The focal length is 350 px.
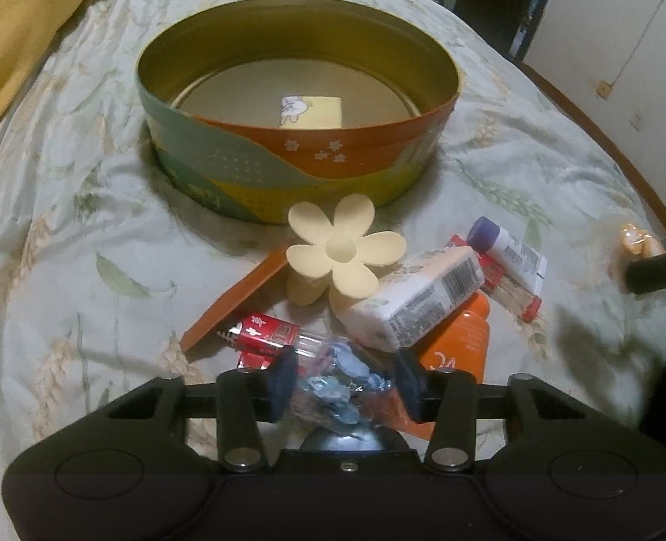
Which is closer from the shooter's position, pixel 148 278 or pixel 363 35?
pixel 148 278

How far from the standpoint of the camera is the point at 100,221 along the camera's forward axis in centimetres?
23.6

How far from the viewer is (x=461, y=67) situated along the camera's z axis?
0.427 meters

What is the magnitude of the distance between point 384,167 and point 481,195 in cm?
12.3

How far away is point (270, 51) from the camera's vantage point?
0.381 m

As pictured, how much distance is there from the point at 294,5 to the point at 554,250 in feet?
1.293

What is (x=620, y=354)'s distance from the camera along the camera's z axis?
228 mm

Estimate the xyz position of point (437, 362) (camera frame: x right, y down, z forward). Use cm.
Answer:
(6.2, 5.5, 20.0)

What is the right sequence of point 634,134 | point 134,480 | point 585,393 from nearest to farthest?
1. point 134,480
2. point 585,393
3. point 634,134

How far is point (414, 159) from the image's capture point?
25.8cm

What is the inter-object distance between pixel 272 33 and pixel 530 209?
361mm

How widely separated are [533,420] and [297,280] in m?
0.170

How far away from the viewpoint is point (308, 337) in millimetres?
218

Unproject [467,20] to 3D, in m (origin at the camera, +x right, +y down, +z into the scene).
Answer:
(1.131, -2.171, 2.327)

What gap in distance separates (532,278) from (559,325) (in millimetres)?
46

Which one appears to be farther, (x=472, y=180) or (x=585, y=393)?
(x=472, y=180)

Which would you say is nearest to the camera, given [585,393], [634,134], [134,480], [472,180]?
[134,480]

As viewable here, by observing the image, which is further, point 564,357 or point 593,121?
point 593,121

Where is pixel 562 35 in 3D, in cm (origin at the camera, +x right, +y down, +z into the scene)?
(151.8, -159.6, 159.6)

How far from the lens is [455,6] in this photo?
2.378 m

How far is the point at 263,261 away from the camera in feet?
0.749

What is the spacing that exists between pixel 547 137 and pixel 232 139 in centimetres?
37.7

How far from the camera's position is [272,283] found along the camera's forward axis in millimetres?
236
